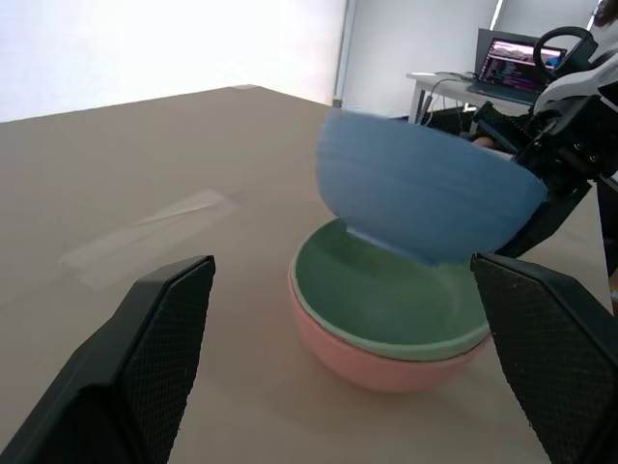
**Question:** The spot occupied by the pink bowl at (365, 369) is where the blue bowl at (432, 197) needs to end up; what move in the camera's left/right, up/down and forward/back directions gets it there?
**Answer:** left by 3 cm / down by 9 cm / forward by 1 cm

**Question:** Moving the blue bowl at (432, 197) so it sits at the green bowl at (398, 308): farther from the camera, or closer to the camera?
**Answer:** farther

**Question:** If the robot picked up the blue bowl at (432, 197), which way would it have to carry it in the image to reach the green bowl at (398, 308), down or up?
**Answer:** down

